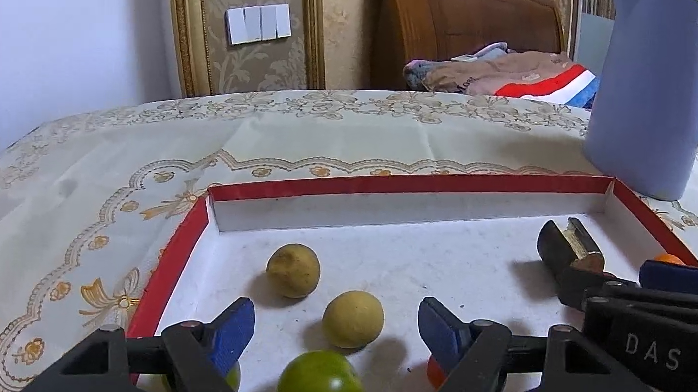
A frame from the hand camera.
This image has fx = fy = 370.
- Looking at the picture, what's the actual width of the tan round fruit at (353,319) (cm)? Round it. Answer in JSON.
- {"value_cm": 3}
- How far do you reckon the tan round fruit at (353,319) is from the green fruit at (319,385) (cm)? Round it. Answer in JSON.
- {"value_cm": 5}
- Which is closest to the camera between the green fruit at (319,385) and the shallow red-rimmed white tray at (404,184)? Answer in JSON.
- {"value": "green fruit"}
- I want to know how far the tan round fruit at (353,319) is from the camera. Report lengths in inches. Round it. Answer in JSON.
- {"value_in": 6}
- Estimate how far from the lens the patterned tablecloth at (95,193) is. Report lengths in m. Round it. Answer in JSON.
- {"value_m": 0.30}
